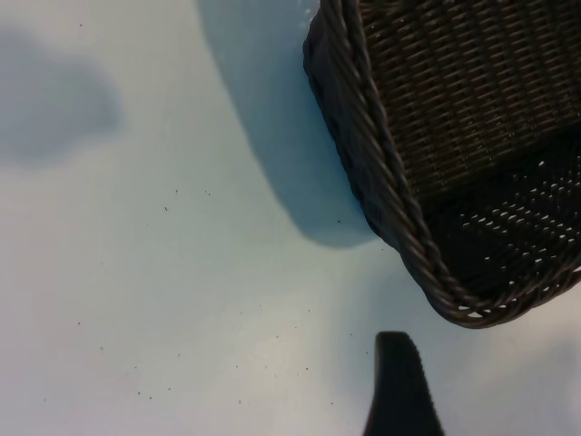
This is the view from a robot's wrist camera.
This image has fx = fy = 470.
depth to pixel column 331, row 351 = 11 inches
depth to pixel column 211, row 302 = 10 inches
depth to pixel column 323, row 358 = 11 inches
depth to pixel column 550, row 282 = 9 inches
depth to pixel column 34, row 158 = 8 inches
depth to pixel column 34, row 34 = 8 inches
